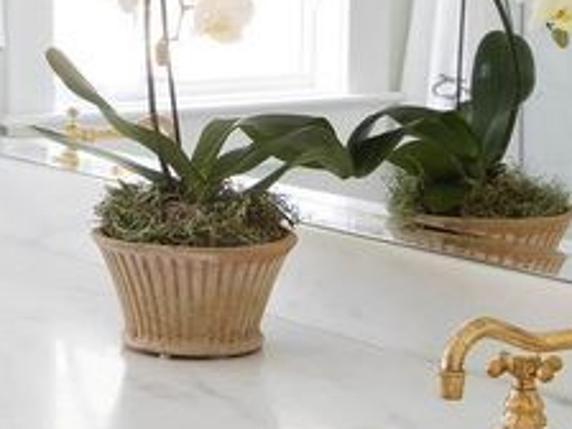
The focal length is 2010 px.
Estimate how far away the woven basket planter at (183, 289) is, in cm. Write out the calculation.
Edge pixels: (94, 240), (295, 241)
Actual size ≈ 19.9 cm
Size in the image = √((295 − 94)² + (241 − 240)²) = 201 px
Distance = focal length × actual size / size in the image = 2010 × 19.9 / 201 = 199.0 cm
